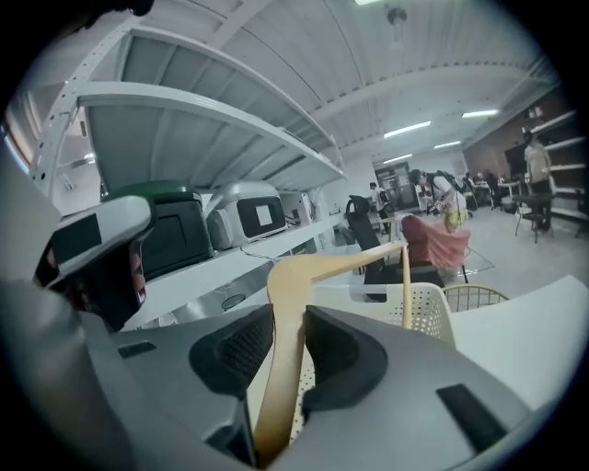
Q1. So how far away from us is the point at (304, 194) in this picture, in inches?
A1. about 72.2 in

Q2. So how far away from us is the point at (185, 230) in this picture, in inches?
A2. about 11.4 in

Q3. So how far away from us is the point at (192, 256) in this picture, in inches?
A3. about 11.6 in

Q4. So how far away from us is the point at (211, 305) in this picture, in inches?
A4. about 79.5 in

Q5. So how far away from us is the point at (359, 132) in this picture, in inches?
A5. about 108.7 in

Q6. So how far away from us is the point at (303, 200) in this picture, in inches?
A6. about 73.7 in

